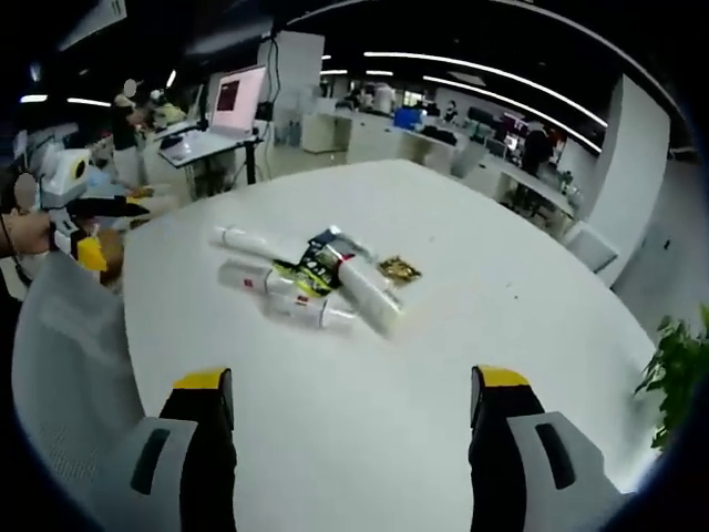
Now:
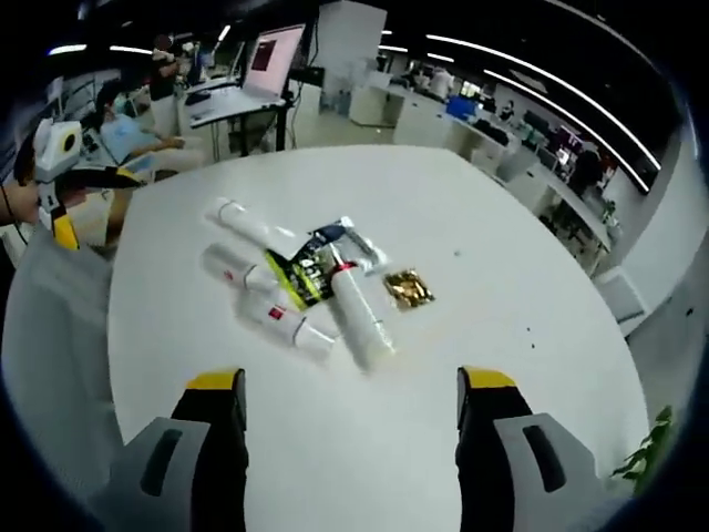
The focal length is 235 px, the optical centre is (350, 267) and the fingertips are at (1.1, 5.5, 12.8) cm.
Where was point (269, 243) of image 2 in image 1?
[276, 254]
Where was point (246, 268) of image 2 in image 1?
[265, 273]
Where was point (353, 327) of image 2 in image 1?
[366, 304]
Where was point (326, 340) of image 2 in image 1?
[347, 317]
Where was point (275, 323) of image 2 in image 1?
[303, 309]
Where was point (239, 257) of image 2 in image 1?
[256, 266]
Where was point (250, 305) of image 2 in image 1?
[274, 302]
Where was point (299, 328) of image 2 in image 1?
[322, 313]
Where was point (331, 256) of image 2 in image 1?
[331, 255]
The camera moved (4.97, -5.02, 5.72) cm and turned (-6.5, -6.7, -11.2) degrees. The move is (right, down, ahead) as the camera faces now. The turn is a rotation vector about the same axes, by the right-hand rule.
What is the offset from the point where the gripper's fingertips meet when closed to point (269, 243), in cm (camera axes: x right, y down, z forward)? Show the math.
Match in image 1: (276, 254)
Lens distortion: small
Corrected for the turn = (276, 254) rotated by (6.5, 6.7, 11.2) degrees = (311, 216)
Disparity in x = 311 − 269 = 42 px
Pixels from centre = 311 − 350 = -39 px
Depth = (focal length × move right − pixels from centre × move ahead) ÷ disparity = (235 × 4.97 − (-39) × 5.72) ÷ 42 = (1167.95 − (-223.08)) ÷ 42 = 1391.03 ÷ 42 = 33.1 cm
Right of the camera ≈ -11.9 cm
Down from the camera ≈ -3.6 cm
Offset = (right, down, depth) − fingertips = (-11.9, -3.6, 33.1) − (1.1, 5.5, 12.8) = (-13.0, -9.1, 20.3) cm
Would closing now pinch that exact spot? no
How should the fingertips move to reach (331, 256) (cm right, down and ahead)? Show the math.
Match in image 1: (331, 255)
Lens distortion: small
Corrected for the turn = (331, 255) rotated by (6.5, 6.7, 11.2) degrees = (364, 227)
Disparity in x = 364 − 331 = 33 px
Pixels from centre = 364 − 350 = 14 px
Depth = (focal length × move right − pixels from centre × move ahead) ÷ disparity = (235 × 4.97 − 14 × 5.72) ÷ 33 = (1167.95 − 80.08) ÷ 33 = 1087.87 ÷ 33 = 33.0 cm
Right of the camera = (x − centre x) × depth ÷ focal length = (331 − 350) × 33.0 ÷ 235 = -2.7 cm
Down from the camera = (y − centre y) × depth ÷ focal length = (256 − 267) × 33.0 ÷ 235 = -1.5 cm
Offset = (right, down, depth) − fingertips = (-2.7, -1.5, 33.0) − (1.1, 5.5, 12.8) = (-3.8, -7.0, 20.2) cm
Would closing now pinch that exact spot? no
